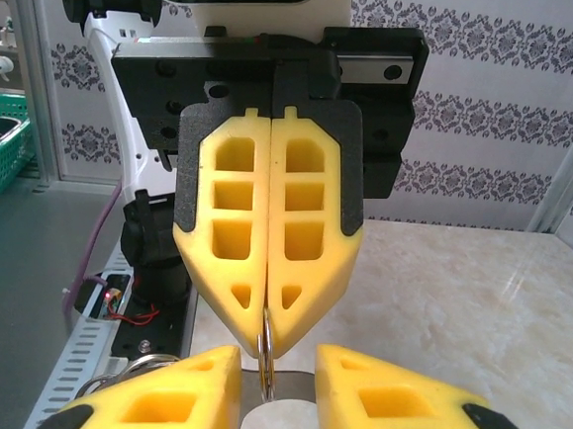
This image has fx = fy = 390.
1. I want to know how far the surface at (530, 183) is from the camera. A rough figure will do. Answer in a sentence.
The distance between the lens and the surface at (530, 183) is 84 centimetres.
2. what depth is the surface at (127, 413) at
A rough figure will do. Tell me briefly.
The camera depth at the surface at (127, 413) is 6 centimetres.
3. Along the viewing direction, how far away is the surface at (183, 137)? A rough figure will do. Tell me briefly.
The surface at (183, 137) is at a depth of 11 centimetres.
4. Less than 52 centimetres between the lens and the surface at (285, 372)? (yes/no)
yes
5. Who's closer to the camera, the surface at (19, 319) or the surface at (309, 306)? Answer in a sentence.
Of the surface at (19, 319) and the surface at (309, 306), the lower depth value goes to the surface at (309, 306).
